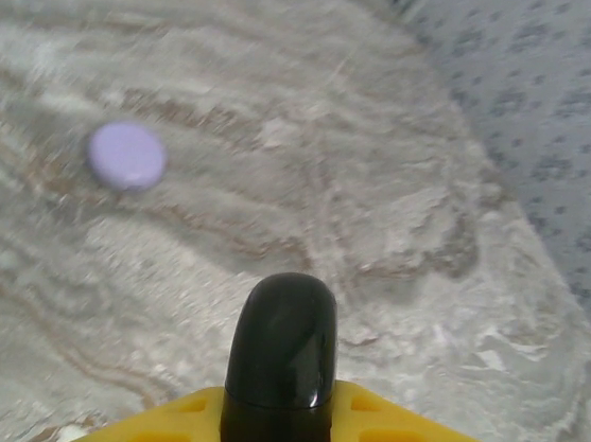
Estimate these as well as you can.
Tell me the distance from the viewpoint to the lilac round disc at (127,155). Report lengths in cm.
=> 26.9
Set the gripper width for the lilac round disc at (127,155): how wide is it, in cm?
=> 4.9
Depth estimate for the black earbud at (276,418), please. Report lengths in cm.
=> 6.7
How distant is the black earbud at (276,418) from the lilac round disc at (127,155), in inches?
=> 9.4
